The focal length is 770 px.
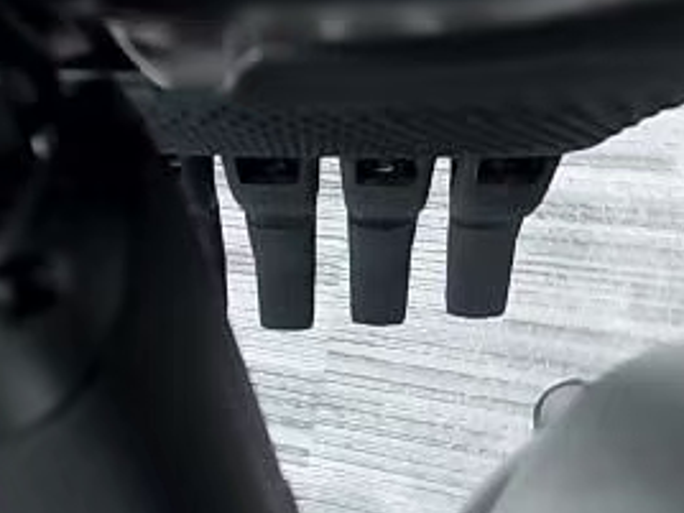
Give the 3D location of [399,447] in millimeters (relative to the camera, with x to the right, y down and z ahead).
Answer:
(44, 150, 590)

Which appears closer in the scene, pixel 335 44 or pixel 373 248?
pixel 335 44

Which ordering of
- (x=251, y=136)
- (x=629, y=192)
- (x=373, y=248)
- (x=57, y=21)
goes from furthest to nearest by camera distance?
(x=629, y=192) > (x=373, y=248) > (x=251, y=136) > (x=57, y=21)

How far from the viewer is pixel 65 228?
0.188 ft

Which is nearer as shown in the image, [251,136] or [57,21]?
[57,21]

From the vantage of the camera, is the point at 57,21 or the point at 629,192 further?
the point at 629,192

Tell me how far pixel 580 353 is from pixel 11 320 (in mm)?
550

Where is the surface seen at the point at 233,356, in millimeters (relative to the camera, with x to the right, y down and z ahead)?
(-11, 10, 75)

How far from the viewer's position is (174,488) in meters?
0.065

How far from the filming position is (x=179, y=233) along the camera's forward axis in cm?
7.0

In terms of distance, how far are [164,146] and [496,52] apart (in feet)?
0.145

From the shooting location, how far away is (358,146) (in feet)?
0.314

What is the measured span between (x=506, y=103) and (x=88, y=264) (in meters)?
0.043

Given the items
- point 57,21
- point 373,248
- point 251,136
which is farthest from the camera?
point 373,248

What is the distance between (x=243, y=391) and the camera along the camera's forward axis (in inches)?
3.02

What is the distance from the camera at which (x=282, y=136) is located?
92mm

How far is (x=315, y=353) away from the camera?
0.617 metres

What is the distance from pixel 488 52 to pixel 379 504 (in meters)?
0.565

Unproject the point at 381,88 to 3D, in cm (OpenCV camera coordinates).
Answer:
(0.3, -1.5, 7.2)

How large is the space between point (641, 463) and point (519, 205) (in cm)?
4.8

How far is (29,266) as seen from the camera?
2.14 inches

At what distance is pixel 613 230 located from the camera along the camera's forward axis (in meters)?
0.570

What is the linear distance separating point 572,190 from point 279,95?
0.541m
